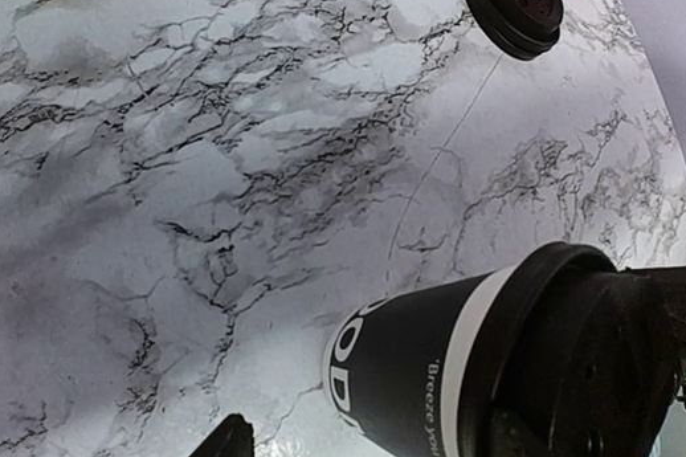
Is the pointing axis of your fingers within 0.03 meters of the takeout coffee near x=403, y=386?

Yes.

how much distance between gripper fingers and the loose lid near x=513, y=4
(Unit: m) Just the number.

0.287

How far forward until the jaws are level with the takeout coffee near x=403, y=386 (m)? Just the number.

0.024

